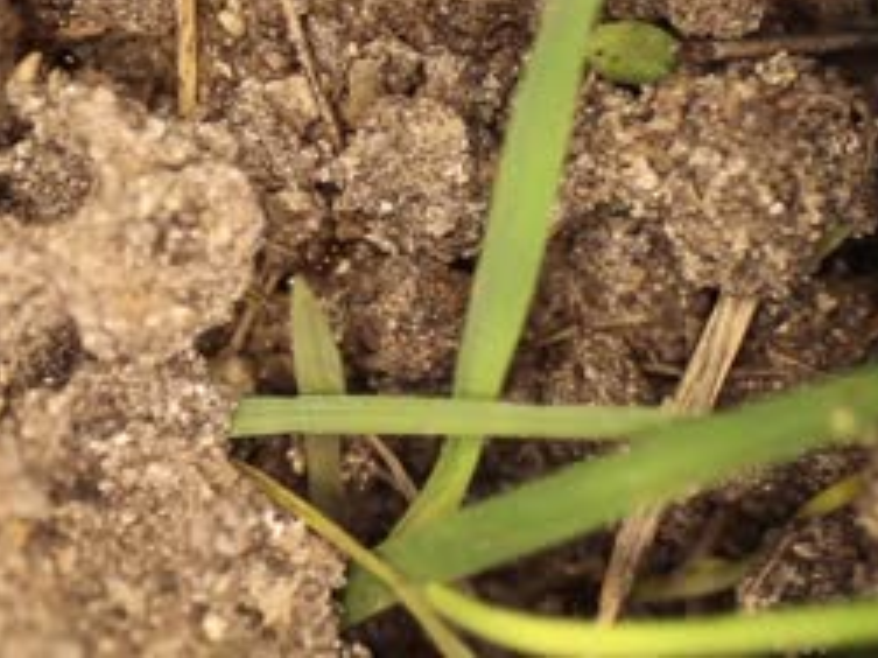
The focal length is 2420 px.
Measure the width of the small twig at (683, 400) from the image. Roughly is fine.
2 millimeters
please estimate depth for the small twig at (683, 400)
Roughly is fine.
137 millimeters
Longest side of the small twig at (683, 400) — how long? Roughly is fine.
20 millimeters
